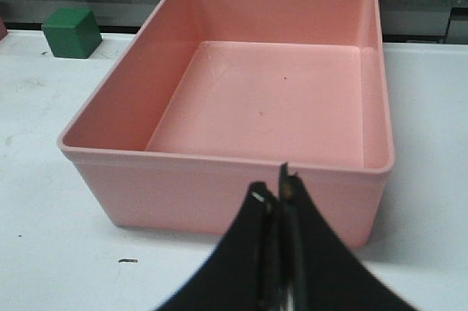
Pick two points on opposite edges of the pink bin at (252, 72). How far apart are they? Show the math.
Actual size ~ 23.6 cm
Edge pixels: (83, 105), (388, 109)
Size in the image = sqrt((388 - 83)**2 + (109 - 105)**2) = 305 px
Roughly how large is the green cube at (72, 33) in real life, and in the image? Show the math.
Actual size ~ 7.5 cm
Edge pixels: (62, 8), (82, 58)
Size in the image = sqrt((82 - 62)**2 + (58 - 8)**2) = 54 px
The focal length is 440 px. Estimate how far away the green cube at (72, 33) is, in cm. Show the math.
Depth = focal length * actual size / size in the image = 440 * 7.5 / 54 = 61.1 cm
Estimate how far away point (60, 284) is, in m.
0.343
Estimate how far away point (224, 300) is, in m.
0.066
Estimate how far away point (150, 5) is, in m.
0.613
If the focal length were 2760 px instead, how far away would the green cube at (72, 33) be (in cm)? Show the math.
Depth = focal length * actual size / size in the image = 2760 * 7.5 / 54 = 383.3 cm
